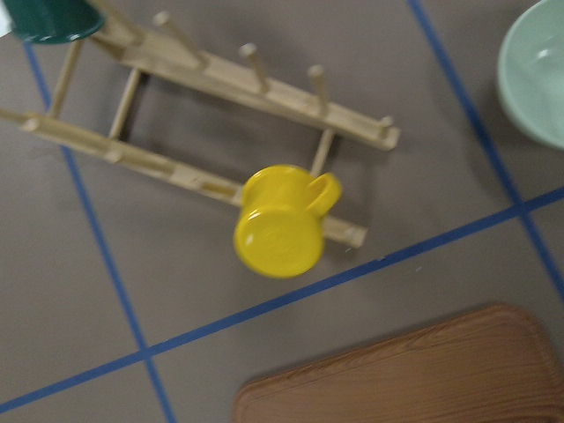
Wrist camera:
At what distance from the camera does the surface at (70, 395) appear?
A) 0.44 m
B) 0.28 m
A
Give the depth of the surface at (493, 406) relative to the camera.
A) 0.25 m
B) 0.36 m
B
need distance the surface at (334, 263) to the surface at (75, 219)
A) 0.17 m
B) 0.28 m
B
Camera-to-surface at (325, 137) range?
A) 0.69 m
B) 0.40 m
B
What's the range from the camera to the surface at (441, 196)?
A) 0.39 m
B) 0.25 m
A
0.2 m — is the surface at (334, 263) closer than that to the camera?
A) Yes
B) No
B
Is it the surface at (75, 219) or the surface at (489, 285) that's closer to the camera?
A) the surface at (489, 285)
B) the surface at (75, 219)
A
